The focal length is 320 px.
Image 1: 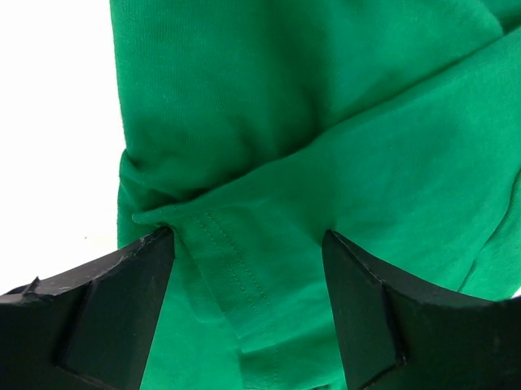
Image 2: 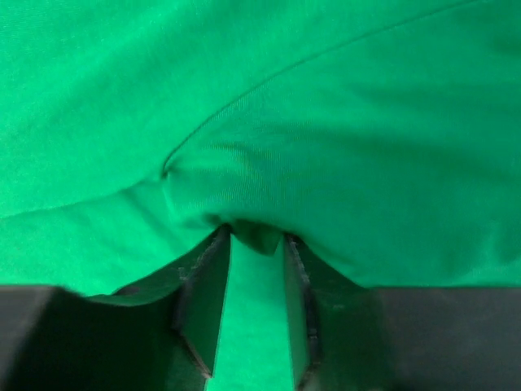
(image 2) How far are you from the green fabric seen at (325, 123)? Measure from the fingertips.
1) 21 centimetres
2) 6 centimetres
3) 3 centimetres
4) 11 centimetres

2)

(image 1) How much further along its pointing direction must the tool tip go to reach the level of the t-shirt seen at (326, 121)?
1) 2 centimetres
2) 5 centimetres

1)

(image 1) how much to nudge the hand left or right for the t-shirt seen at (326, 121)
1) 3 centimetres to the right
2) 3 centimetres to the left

1)

